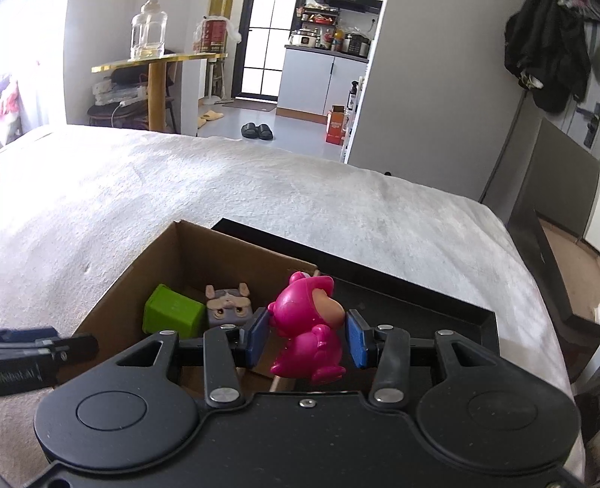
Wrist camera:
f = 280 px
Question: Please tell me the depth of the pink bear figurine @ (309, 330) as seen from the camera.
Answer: 125 mm

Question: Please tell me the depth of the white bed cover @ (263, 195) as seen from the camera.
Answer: 534 mm

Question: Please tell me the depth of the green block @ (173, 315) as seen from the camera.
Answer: 219 mm

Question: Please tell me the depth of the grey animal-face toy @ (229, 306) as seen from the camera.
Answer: 251 mm

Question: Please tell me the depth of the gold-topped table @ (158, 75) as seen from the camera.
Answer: 820 mm

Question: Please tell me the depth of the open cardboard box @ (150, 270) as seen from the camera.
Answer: 230 mm

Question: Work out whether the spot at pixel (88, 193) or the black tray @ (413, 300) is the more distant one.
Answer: the spot at pixel (88, 193)

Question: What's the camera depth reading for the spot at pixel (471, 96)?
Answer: 1211 mm

